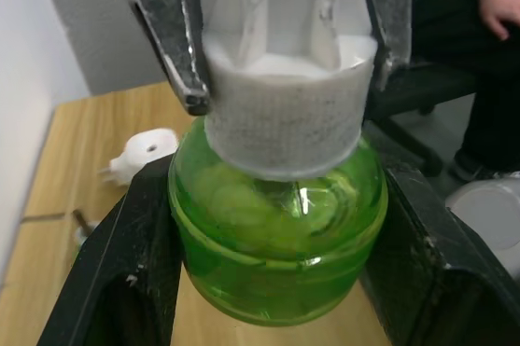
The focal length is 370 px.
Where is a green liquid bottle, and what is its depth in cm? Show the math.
Location: (278, 251)
Endpoints: (173, 215), (375, 240)
Size in the image = √((375 − 173)² + (240 − 215)²) = 204 px
True size ≈ 3.6 cm
Distance from the camera = focal length × true size ÷ size in the image = 370 × 3.6 ÷ 204 = 6.5 cm
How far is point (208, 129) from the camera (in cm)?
6.1
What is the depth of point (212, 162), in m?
0.06
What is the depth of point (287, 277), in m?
0.06
